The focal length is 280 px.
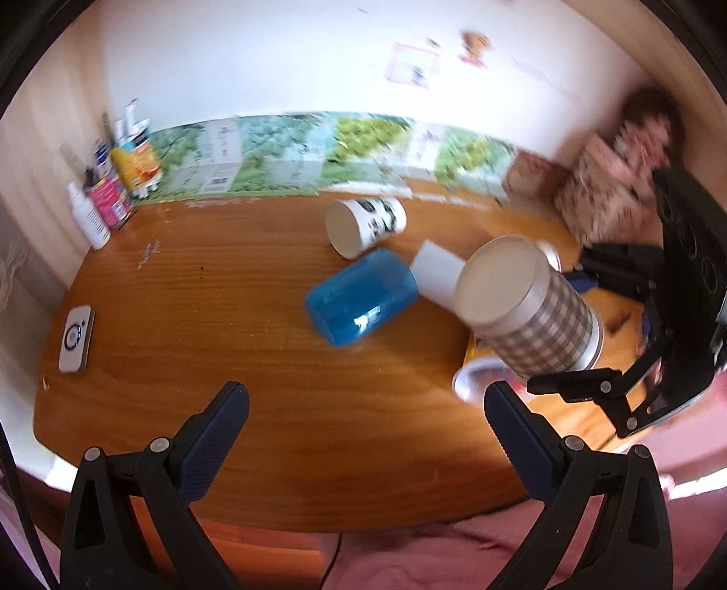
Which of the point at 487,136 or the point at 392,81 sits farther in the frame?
the point at 487,136

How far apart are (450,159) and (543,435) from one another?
0.531m

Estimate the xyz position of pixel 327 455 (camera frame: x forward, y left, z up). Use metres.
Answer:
(0.236, 0.034, -0.152)

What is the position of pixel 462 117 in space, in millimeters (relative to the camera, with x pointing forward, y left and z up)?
(406, -174, 315)

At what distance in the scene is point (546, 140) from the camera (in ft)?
1.371

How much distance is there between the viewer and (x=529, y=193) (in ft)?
1.749

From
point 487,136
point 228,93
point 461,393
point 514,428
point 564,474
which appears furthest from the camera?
point 487,136

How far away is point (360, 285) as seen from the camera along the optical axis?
272 millimetres

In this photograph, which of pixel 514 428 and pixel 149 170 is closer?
pixel 514 428

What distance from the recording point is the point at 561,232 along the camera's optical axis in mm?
479

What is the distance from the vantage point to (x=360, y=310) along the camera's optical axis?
264mm

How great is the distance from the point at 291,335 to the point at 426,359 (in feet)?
0.491

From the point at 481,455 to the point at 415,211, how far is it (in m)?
0.361

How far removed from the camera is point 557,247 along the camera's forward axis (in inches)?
17.73

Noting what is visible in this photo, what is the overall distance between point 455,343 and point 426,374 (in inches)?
2.16

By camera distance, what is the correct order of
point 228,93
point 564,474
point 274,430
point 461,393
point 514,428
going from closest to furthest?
point 564,474 < point 514,428 < point 274,430 < point 461,393 < point 228,93

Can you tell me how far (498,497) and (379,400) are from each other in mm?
178

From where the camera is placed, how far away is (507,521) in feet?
0.664

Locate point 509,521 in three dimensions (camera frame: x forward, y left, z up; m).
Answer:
(0.202, -0.161, -0.247)

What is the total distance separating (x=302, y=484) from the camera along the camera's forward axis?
0.711 feet

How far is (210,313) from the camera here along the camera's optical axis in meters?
0.297

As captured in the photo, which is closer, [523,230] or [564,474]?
[564,474]

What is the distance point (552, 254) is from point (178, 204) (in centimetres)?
58.8
